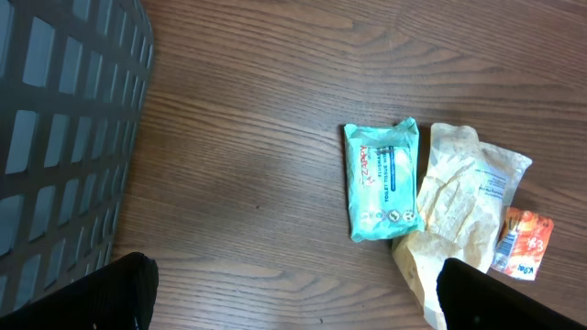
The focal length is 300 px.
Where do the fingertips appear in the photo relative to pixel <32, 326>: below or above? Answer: above
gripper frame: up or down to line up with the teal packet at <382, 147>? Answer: down
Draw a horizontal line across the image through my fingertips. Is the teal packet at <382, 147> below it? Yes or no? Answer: no
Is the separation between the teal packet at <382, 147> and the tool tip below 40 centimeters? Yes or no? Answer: yes
